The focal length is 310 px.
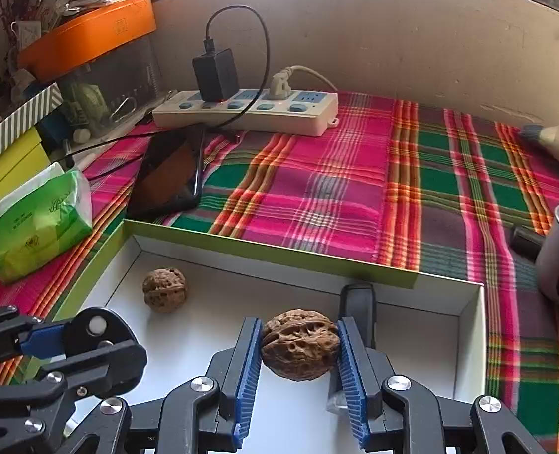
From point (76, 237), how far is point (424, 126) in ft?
1.31

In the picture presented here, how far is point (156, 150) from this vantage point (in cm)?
33.2

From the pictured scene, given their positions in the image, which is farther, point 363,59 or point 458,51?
point 363,59

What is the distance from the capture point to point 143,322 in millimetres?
185

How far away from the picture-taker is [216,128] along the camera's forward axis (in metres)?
0.36

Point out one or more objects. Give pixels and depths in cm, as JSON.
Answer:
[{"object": "power strip", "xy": [252, 115], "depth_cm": 33.6}, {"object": "green tissue pack", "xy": [40, 224], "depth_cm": 22.6}, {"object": "phone", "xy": [170, 177], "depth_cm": 28.7}]

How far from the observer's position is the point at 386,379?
0.07m

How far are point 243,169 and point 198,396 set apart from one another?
9.49 inches

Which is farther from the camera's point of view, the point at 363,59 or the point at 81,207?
the point at 363,59

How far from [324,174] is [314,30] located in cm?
27.5

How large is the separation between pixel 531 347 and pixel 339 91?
0.40 m

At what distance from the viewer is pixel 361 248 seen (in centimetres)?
20.7

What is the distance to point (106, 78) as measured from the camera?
413 mm

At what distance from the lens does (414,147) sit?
293 millimetres

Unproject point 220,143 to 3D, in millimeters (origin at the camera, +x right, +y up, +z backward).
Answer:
(-69, 98, -342)

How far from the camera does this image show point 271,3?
14.84 inches

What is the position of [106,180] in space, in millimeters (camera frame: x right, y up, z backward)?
(-210, 59, -326)

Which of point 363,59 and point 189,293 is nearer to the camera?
point 189,293
